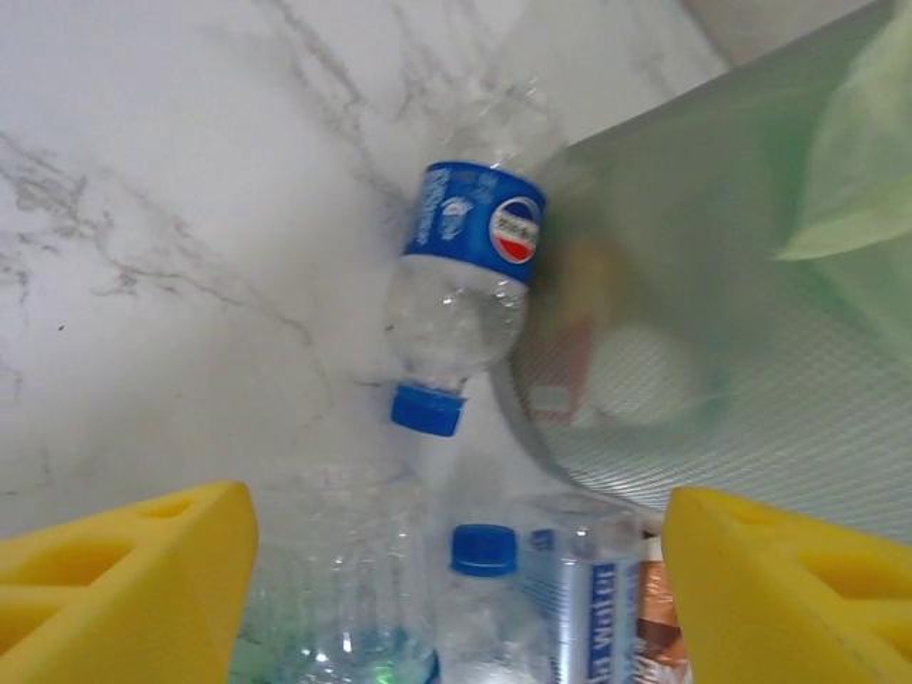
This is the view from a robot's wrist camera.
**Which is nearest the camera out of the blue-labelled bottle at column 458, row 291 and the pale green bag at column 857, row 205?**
Looks like the pale green bag.

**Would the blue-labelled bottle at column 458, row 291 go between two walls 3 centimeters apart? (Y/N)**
N.

